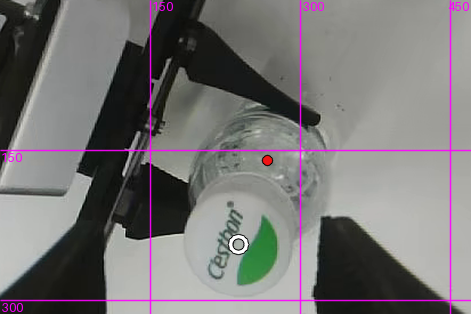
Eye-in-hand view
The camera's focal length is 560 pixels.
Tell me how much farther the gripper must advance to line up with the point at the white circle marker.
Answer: 3 cm
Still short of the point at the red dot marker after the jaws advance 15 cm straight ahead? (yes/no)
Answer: no
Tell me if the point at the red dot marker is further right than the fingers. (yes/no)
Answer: yes
